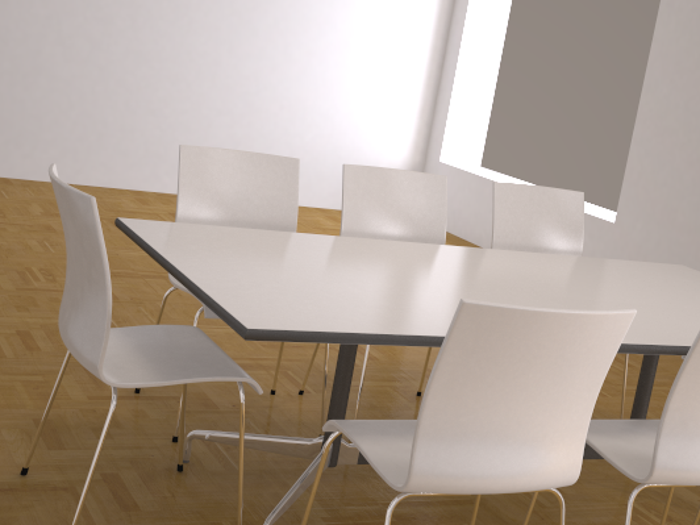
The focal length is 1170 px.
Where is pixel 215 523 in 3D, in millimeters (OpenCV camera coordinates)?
(-383, 741, 3379)

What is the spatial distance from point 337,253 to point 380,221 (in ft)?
2.73

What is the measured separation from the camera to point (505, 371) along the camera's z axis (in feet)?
8.42

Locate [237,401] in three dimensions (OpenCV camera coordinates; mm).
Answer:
(-422, 523, 4437)

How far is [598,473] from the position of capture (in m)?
4.32

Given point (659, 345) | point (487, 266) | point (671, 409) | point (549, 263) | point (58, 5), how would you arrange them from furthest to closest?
point (58, 5) > point (549, 263) > point (487, 266) > point (659, 345) > point (671, 409)

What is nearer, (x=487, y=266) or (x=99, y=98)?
(x=487, y=266)

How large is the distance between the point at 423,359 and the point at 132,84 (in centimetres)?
403

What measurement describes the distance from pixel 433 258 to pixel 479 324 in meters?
1.54

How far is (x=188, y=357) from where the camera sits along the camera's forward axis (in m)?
3.24

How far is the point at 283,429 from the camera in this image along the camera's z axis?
4.22 m

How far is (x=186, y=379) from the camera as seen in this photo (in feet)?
10.1

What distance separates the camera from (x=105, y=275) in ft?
9.53

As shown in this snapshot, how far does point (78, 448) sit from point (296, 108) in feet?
18.7

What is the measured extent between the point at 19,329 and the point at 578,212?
241 cm

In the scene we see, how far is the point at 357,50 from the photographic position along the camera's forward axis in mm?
9222

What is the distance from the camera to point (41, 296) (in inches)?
213

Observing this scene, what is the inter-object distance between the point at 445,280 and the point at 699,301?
3.32 feet

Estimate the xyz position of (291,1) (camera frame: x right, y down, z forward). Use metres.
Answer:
(-0.45, -2.00, 8.88)

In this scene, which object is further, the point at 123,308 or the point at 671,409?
the point at 123,308

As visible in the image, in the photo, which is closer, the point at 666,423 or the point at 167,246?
the point at 666,423

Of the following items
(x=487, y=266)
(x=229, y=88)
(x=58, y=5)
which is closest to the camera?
(x=487, y=266)

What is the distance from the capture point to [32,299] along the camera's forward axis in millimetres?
5352
